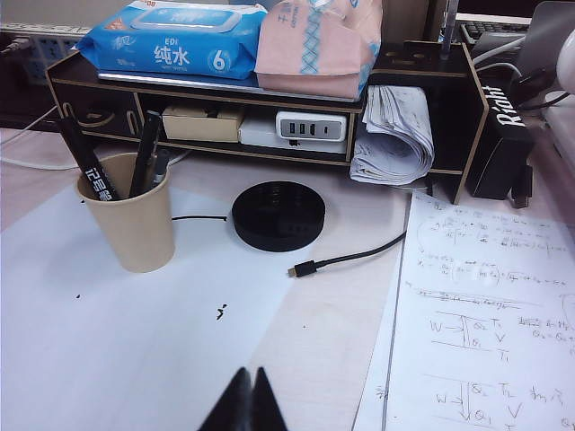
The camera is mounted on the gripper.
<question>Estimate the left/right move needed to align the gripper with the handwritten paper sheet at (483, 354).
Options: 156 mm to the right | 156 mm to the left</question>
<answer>156 mm to the right</answer>
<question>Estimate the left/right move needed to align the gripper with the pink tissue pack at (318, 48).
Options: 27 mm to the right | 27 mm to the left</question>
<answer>27 mm to the right</answer>
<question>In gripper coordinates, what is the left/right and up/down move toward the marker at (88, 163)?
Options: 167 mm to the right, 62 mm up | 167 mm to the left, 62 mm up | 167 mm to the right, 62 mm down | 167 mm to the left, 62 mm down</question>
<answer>167 mm to the left, 62 mm down</answer>
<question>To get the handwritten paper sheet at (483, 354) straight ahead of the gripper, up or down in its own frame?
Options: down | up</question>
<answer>down</answer>
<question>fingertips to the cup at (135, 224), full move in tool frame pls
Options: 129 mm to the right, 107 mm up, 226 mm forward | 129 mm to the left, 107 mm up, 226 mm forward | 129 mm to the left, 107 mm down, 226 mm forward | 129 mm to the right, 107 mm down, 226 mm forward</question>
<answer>129 mm to the left, 107 mm down, 226 mm forward</answer>
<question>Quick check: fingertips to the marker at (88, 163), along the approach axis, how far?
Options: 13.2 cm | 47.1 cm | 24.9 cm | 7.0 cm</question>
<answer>24.9 cm</answer>
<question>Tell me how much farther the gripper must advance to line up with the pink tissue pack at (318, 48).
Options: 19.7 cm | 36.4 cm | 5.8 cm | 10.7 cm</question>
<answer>36.4 cm</answer>
